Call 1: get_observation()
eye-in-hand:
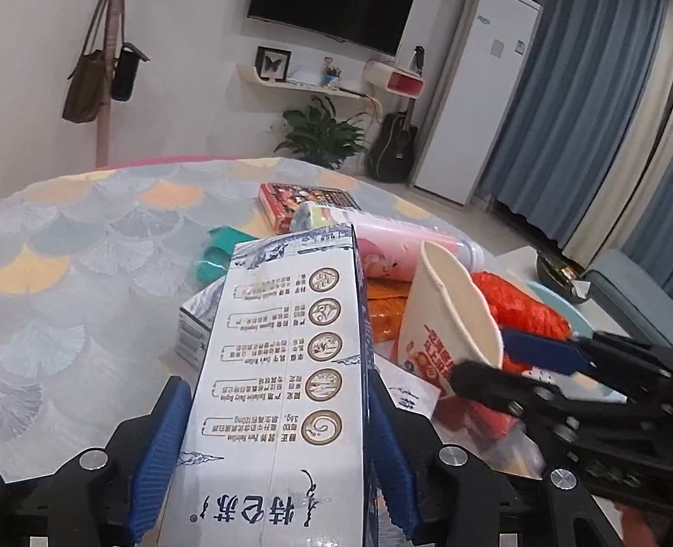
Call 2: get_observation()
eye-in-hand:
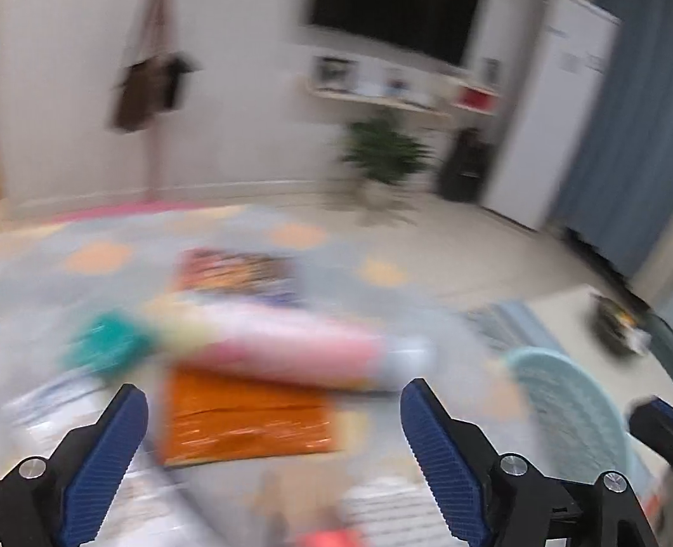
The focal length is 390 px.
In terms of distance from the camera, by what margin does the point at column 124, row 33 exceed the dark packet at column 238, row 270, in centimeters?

84.1 centimeters

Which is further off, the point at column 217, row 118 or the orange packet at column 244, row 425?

the point at column 217, row 118

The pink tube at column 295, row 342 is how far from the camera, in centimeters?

23.5 centimeters

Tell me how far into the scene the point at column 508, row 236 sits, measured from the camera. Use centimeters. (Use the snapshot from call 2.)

240.4 centimeters

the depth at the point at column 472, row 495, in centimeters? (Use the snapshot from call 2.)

6.8 centimeters

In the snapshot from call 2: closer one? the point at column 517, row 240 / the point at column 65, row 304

the point at column 65, row 304

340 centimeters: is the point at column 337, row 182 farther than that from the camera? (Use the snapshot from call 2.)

nope

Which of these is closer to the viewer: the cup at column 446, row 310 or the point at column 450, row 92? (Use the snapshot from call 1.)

the cup at column 446, row 310

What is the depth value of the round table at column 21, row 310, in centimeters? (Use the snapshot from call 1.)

17.1 centimeters

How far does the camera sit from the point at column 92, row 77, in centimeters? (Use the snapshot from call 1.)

97.6 centimeters

